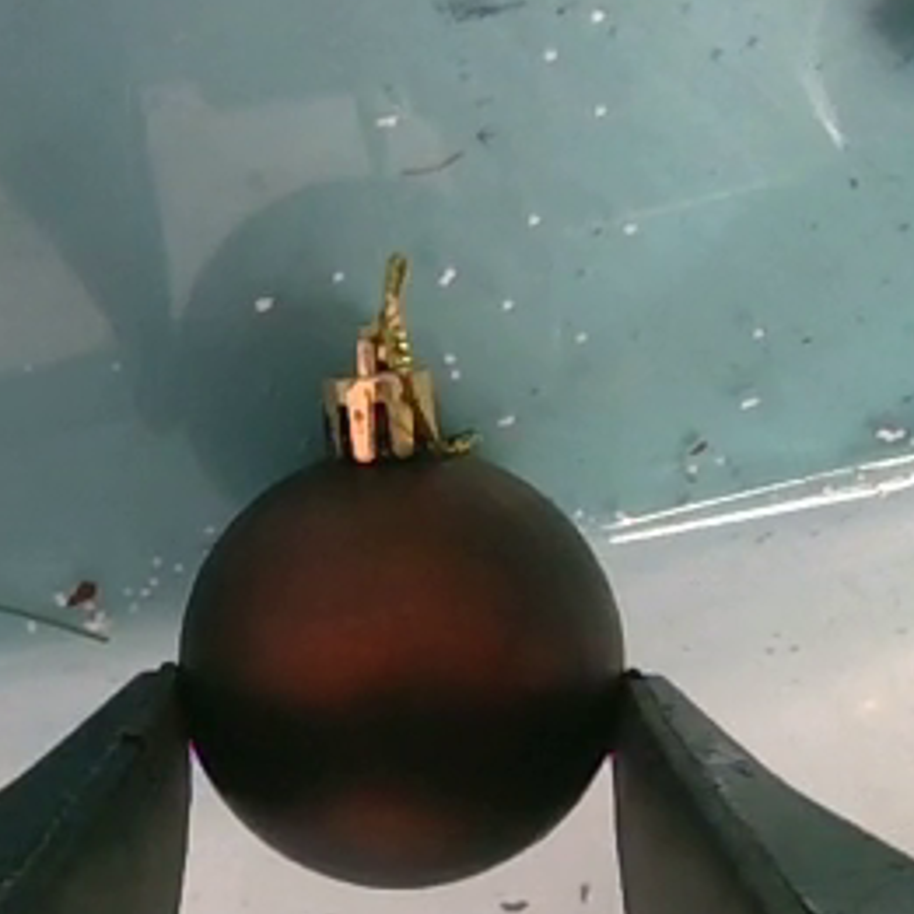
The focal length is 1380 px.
Give me the range from the camera to the glossy brown bauble. No need to be exact. Don't use digits.

five inches

Tell me if the glossy brown bauble is wider than 4 inches. Reply YES or NO.

NO

